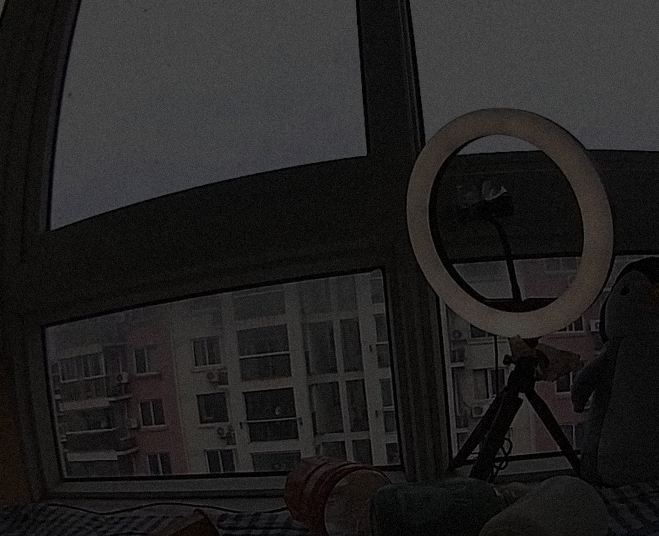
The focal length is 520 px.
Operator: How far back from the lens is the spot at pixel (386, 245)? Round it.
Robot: 0.70 m
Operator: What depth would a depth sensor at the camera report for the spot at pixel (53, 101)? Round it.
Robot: 0.90 m
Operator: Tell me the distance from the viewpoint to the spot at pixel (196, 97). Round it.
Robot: 0.83 m
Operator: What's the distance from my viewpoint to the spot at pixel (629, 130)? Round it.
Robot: 0.70 m
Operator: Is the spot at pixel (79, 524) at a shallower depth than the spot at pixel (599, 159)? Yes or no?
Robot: yes
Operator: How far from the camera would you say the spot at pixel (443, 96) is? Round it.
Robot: 0.76 m
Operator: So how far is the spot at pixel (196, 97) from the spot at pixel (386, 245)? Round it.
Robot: 0.42 m
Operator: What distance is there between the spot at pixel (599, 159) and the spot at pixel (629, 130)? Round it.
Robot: 0.09 m
